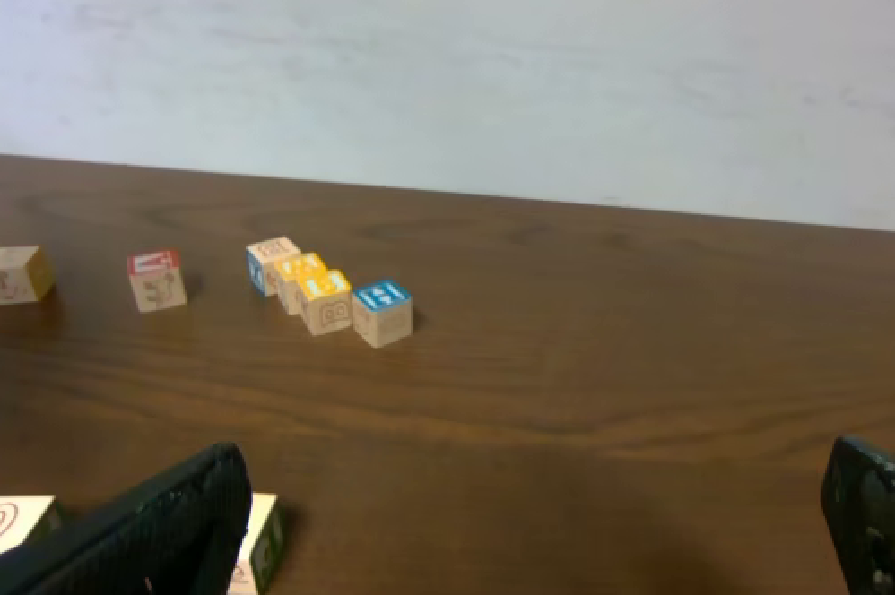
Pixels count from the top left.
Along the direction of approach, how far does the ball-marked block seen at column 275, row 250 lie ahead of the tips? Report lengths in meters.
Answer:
0.320 meters from the fingertips.
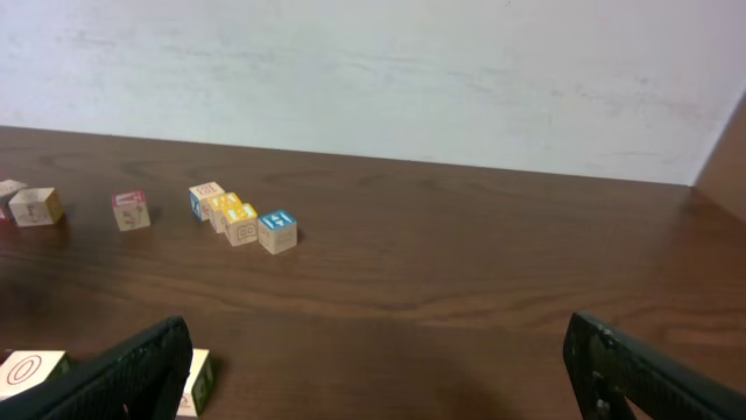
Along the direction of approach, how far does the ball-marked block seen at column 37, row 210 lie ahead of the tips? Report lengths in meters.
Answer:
0.271 meters from the fingertips.
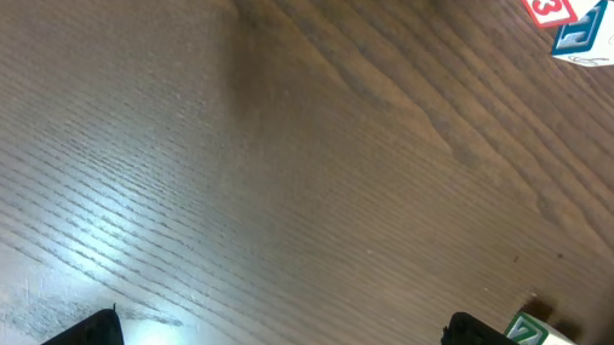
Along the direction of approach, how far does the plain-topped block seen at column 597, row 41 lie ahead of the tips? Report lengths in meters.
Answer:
0.178 meters from the fingertips.
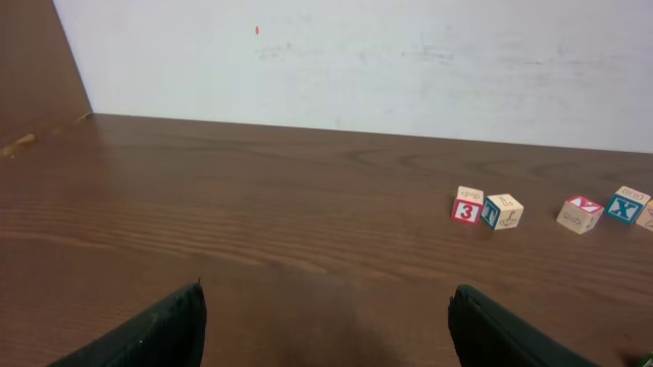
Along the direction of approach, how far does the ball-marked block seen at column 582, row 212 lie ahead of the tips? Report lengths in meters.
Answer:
0.255 meters from the fingertips.
